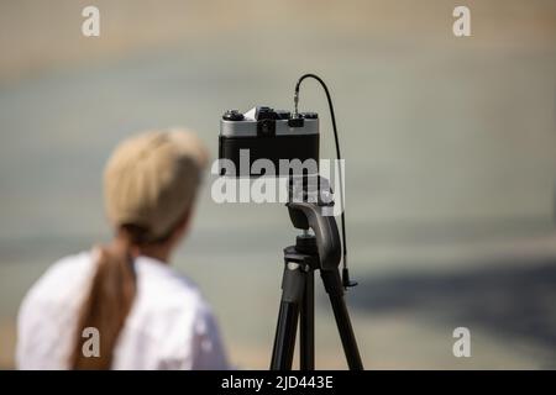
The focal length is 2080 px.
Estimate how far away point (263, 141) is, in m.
4.426
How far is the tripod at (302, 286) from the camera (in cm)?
448.8
